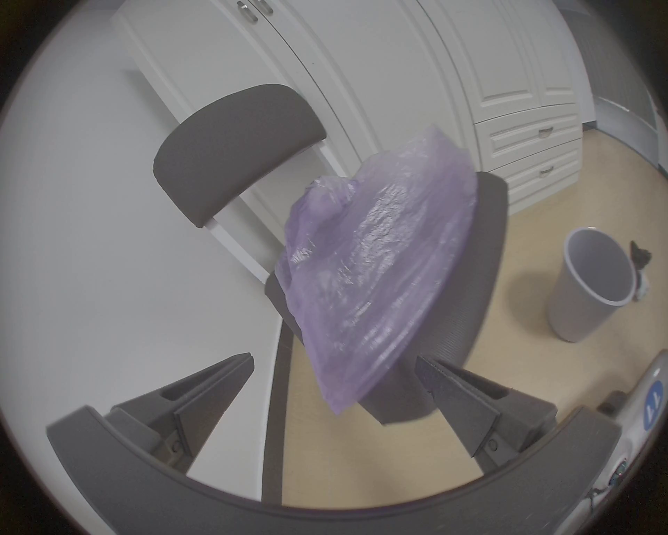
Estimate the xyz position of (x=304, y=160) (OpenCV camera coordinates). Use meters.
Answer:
(-0.084, -0.313, 0.474)

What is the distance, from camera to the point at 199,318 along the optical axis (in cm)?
47.6

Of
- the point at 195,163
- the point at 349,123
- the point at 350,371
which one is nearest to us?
the point at 350,371

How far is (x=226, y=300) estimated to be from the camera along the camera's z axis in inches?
23.57

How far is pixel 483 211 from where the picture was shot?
18.5cm

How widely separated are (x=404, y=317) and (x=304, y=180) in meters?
0.518

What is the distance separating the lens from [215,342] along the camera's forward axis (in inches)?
19.29

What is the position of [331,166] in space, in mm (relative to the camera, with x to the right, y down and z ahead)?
(-8, -275, 448)

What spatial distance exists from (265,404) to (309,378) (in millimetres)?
193

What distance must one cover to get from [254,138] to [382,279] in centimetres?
38.4

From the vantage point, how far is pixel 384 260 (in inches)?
5.48

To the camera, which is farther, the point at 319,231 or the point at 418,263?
the point at 319,231

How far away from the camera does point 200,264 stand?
0.549m

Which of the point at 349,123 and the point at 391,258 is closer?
the point at 391,258

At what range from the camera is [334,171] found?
45.4 centimetres

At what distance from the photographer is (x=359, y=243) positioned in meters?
0.153

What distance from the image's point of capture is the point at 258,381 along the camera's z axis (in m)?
0.554

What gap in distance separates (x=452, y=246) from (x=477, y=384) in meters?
0.125

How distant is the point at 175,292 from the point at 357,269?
0.580 metres

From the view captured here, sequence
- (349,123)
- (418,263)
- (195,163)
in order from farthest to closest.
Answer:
(349,123)
(195,163)
(418,263)

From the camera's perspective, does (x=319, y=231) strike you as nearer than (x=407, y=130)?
Yes

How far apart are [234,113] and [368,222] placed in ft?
1.252

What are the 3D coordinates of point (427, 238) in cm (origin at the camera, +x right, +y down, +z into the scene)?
(8.1, -2.6, 14.5)
